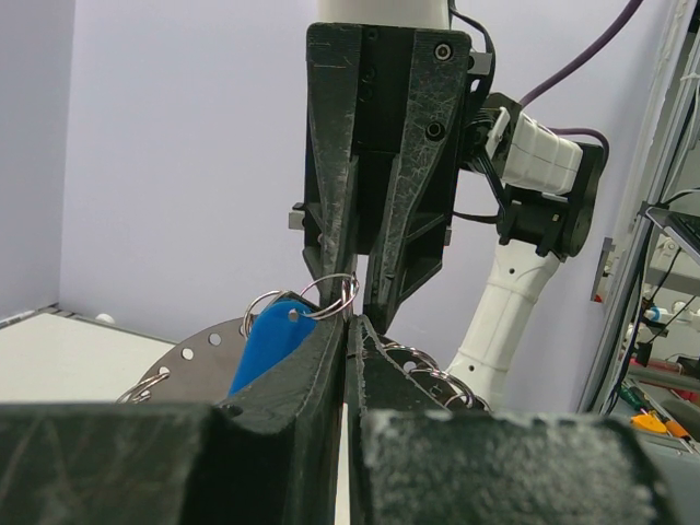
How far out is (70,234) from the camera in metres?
0.94

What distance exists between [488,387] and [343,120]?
41.8 cm

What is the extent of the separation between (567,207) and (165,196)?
70.1 cm

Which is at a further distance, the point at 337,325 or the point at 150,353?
the point at 150,353

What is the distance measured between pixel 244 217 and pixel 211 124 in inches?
6.83

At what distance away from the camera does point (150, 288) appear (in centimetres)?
93.5

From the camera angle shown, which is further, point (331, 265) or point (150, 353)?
point (150, 353)

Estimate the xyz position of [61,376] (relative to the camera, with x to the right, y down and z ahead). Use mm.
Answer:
(-426, 169, 705)

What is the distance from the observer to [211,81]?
32.98 inches

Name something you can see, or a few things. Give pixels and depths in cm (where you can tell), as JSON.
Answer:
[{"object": "grey keyring", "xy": [189, 368]}, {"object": "blue key", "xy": [269, 338], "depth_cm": 13.7}]

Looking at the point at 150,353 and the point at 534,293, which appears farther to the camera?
the point at 150,353

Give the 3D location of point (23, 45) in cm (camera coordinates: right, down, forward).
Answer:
(-52.2, -34.7, 76.8)

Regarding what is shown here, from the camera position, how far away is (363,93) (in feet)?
0.65

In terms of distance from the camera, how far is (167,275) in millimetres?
923

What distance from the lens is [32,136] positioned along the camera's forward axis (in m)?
0.82

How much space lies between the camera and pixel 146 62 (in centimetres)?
85.1

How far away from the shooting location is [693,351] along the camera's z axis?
1306 millimetres

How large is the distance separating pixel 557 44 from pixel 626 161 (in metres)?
0.23
